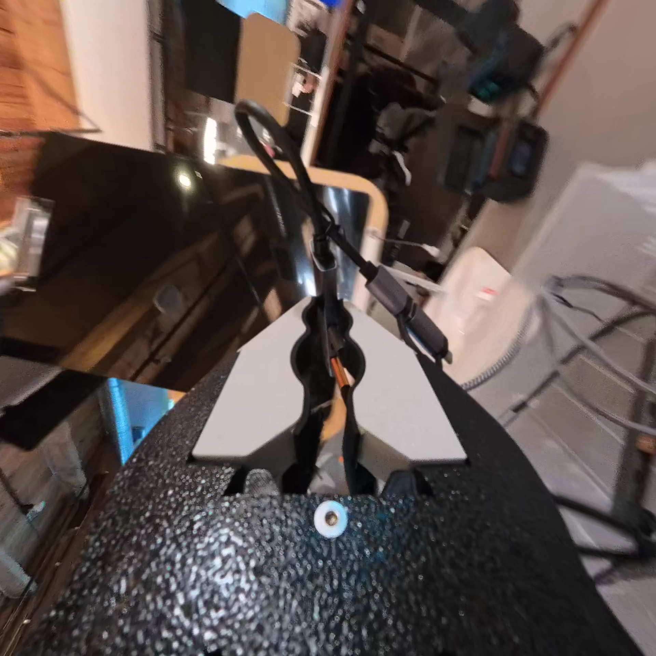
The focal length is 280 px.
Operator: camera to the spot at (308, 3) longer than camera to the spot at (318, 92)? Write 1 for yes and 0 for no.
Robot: 1
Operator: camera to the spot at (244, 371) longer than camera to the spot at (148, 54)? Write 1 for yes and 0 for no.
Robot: 0
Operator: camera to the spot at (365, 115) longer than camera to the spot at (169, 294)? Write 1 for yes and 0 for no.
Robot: 1
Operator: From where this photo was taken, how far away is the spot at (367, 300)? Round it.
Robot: Roughly 0.3 m from the viewpoint.
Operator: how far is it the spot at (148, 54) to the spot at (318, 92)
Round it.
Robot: ~2.6 m
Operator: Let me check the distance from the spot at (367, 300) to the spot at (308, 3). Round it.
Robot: Looks like 2.5 m.
